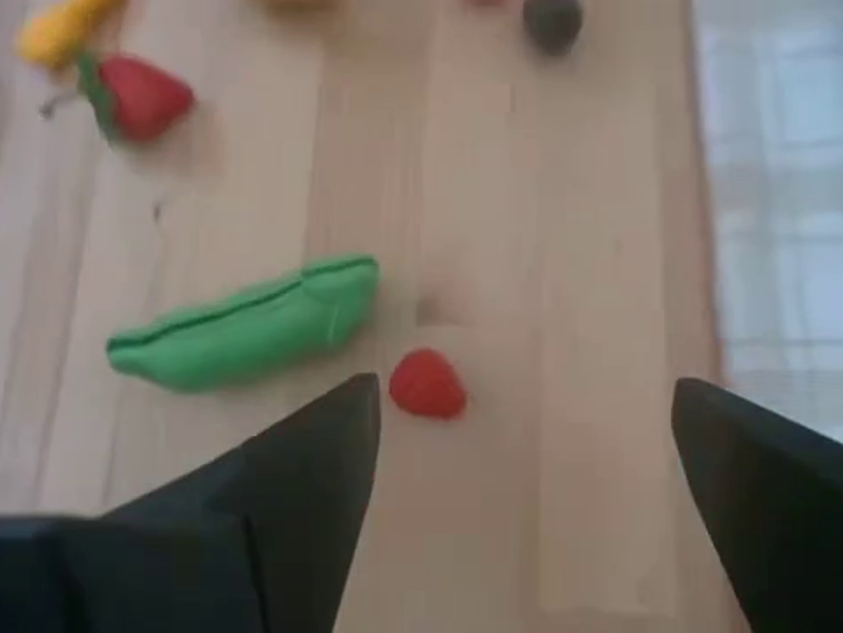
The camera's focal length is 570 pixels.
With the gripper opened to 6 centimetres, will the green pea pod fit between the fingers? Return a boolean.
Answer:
True
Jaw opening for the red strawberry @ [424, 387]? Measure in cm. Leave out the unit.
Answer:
2.7
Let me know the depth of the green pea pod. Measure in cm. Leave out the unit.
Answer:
19.7
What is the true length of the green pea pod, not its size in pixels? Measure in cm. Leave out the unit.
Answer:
9.1
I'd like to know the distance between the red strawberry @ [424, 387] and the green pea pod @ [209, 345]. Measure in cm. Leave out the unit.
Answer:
7.6
